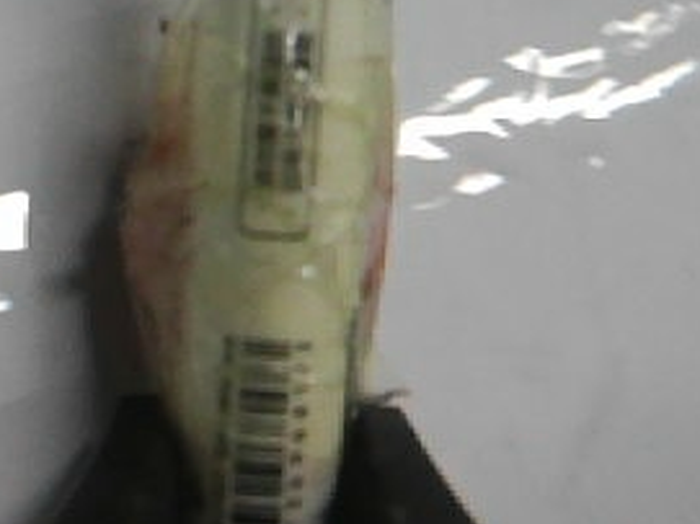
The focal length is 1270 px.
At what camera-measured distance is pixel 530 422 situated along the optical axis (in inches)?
6.27

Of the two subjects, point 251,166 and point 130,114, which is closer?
point 251,166

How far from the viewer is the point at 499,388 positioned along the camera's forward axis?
0.514ft

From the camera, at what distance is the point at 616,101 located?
165mm

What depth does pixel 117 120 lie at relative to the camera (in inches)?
5.10

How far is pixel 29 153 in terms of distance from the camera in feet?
0.410

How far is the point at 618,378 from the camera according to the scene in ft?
0.546

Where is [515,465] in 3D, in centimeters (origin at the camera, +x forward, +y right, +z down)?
(15.8, 2.0, 2.4)

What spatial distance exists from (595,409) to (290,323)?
0.077m

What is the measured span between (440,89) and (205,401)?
6.4 cm

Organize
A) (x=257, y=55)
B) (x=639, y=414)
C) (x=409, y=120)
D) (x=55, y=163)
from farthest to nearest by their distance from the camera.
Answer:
(x=639, y=414) > (x=409, y=120) > (x=55, y=163) > (x=257, y=55)

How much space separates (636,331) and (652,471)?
18 millimetres

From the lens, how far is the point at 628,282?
16.7 cm

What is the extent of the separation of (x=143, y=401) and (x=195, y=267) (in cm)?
1.8

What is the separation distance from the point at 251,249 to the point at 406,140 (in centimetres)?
5.5

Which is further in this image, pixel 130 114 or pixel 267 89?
pixel 130 114

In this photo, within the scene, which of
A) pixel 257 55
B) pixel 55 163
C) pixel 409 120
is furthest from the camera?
pixel 409 120

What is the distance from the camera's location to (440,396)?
15.2 centimetres

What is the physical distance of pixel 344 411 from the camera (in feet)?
0.339

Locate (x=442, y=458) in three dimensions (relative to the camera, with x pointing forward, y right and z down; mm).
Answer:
(153, 11, 23)

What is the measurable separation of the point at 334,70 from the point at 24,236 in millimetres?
46

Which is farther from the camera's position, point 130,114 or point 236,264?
point 130,114

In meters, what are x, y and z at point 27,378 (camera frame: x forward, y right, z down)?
(0.127, -0.032, 0.012)
